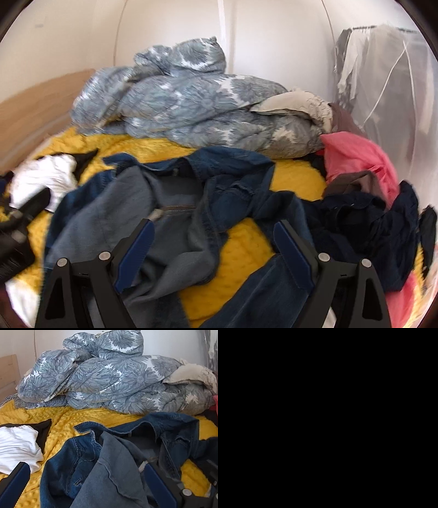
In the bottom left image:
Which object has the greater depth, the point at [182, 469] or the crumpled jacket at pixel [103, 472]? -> the point at [182, 469]
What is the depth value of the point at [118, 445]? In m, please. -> about 0.339 metres
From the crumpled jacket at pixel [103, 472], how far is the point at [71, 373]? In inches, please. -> about 15.8 inches
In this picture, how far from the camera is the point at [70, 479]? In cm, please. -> about 25.7 centimetres
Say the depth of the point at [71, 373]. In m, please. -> about 0.495 metres
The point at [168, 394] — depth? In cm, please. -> about 56.2 centimetres
